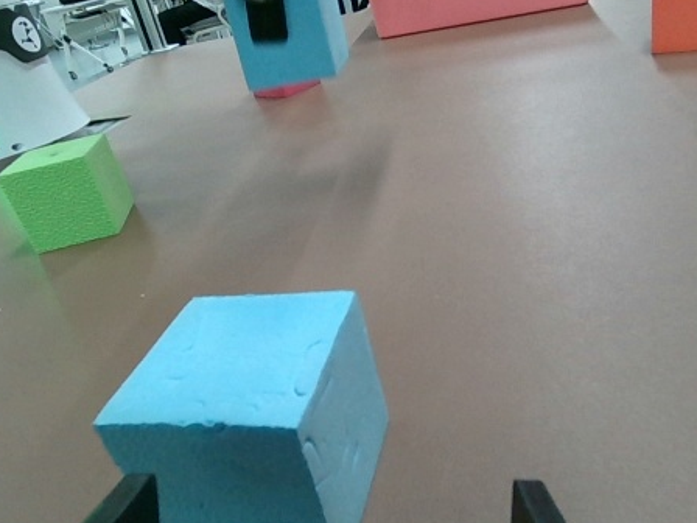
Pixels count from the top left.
the surface at 58,263 distance from viewpoint: 16.5 in
d(the surface at 198,509, the surface at 389,143): 14.3 in
camera range to the surface at 321,3: 15.3 in
the surface at 198,509 depth: 6.8 in
distance from camera to the surface at 364,391: 7.6 in
distance from camera to the surface at 637,351: 8.8 in
nearer to lens (the surface at 389,143 / the surface at 562,7): the surface at 389,143
